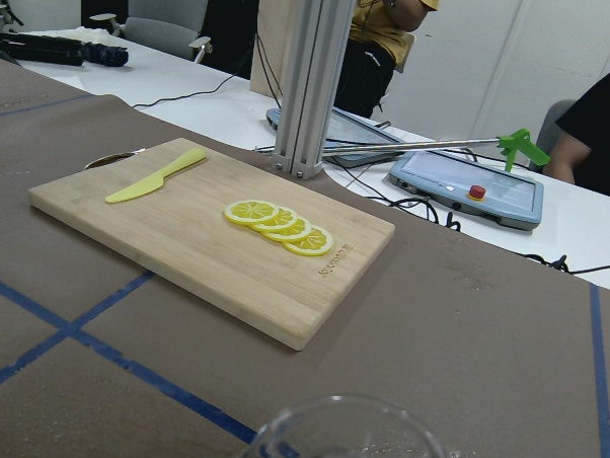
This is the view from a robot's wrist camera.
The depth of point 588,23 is 201.3 centimeters.
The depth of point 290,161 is 64.3 centimeters.
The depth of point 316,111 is 59.9 centimeters.
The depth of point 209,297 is 40.5 centimeters.
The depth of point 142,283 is 41.6 centimeters.
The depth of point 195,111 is 111.5 centimeters.
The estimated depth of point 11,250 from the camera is 42.1 centimeters.
